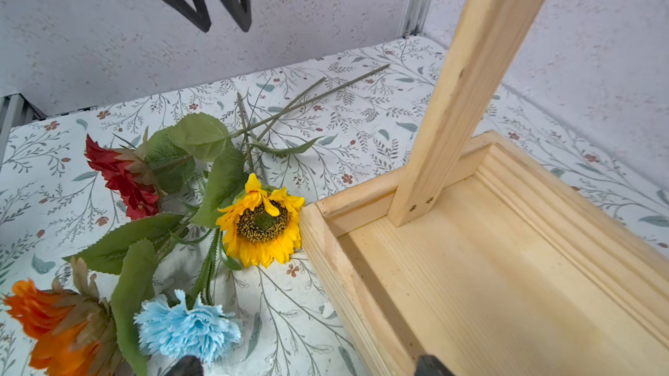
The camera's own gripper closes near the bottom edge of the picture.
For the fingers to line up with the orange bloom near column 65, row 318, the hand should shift 0.148 meters left.
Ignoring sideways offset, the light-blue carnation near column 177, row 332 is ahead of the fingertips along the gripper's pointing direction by 0.068 meters.
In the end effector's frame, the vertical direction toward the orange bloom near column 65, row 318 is down.
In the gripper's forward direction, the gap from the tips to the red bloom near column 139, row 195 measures 0.167 meters.
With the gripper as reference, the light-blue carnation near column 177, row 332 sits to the left.
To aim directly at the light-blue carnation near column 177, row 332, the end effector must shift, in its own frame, down.
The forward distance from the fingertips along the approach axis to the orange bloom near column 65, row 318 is 0.060 meters.
